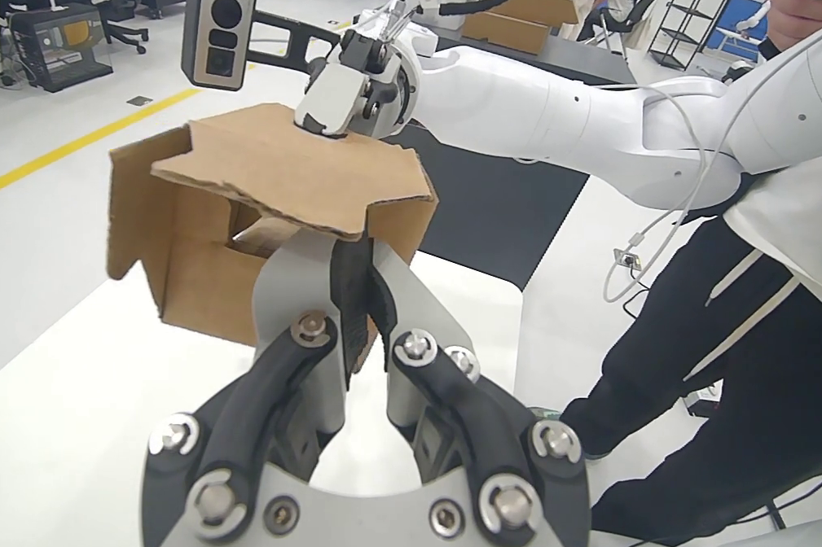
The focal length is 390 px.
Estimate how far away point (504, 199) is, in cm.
117.2
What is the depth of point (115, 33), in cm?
294.3
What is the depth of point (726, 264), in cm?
57.1
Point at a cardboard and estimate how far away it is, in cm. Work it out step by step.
Position in the image: (509, 32)
Opposite edges: (465, 20), (545, 41)
Size in the image = √((545 - 465)² + (41 - 20)²) = 83 px
Real size ≈ 20.8 cm
Distance from the camera = focal length · real size / size in the image = 390 · 20.8 / 83 = 97.7 cm
